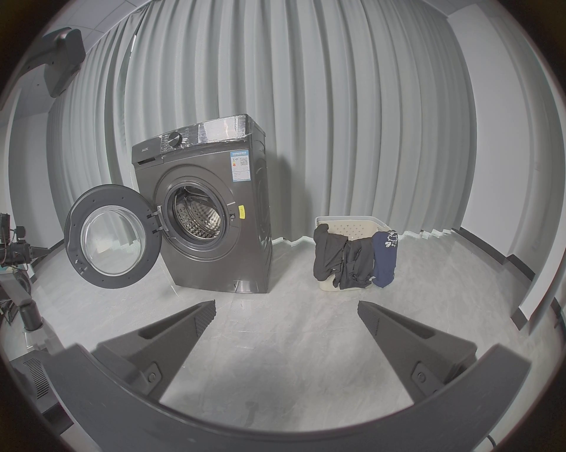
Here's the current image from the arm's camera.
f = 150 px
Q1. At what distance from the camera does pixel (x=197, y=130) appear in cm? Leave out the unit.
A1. 46.6

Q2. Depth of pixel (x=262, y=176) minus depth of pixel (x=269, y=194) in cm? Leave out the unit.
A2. -36.5

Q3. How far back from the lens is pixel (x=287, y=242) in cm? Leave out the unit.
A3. 129.9

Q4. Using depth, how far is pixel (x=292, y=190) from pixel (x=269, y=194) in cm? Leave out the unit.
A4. 17.0

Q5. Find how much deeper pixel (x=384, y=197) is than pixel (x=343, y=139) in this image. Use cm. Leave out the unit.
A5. 16.4

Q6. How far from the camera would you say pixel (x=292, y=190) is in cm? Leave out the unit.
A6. 108.2

